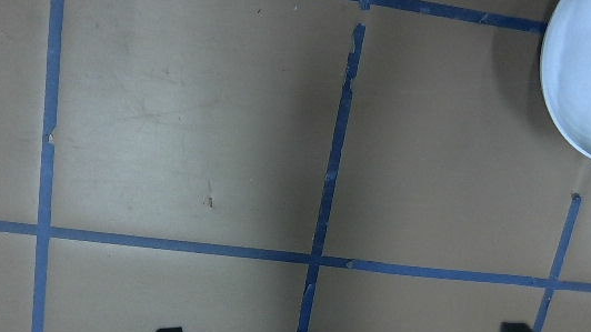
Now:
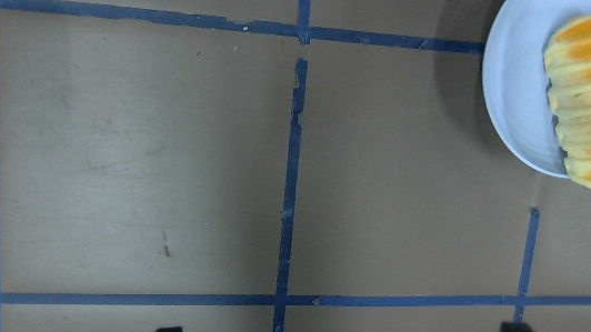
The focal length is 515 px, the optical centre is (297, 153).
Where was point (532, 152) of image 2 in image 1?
[582, 137]
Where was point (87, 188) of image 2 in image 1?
[140, 134]
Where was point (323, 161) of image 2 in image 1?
[371, 128]
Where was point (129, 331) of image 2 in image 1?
[169, 275]
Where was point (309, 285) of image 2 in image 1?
[344, 249]
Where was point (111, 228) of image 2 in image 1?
[160, 175]
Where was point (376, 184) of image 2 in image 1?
[420, 156]
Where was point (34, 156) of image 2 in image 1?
[93, 98]
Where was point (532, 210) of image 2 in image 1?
[574, 195]
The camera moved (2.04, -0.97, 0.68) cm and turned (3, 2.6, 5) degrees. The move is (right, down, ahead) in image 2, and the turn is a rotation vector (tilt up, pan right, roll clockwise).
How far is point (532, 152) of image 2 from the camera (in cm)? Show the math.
Match in image 1: (582, 137)
Lens distortion: small
Without the rotation = (582, 137) rotated by (-3, -2.6, -5) degrees = (551, 141)
Parallax in x = 551 - 532 = 19 px
Pixels from centre = 551 - 297 = 254 px
Depth = (focal length · move right - pixels from centre · move ahead) / parallax = (515 · 2.04 - 254 · 0.68) / 19 = (1050.6 - 172.72) / 19 = 877.88 / 19 = 46.2 cm
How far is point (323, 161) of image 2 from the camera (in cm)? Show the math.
Match in image 1: (371, 128)
Lens distortion: small
Without the rotation = (371, 128) rotated by (-3, -2.6, -5) degrees = (346, 150)
Parallax in x = 346 - 323 = 23 px
Pixels from centre = 346 - 297 = 49 px
Depth = (focal length · move right - pixels from centre · move ahead) / parallax = (515 · 2.04 - 49 · 0.68) / 23 = (1050.6 - 33.32) / 23 = 1017.28 / 23 = 44.2 cm
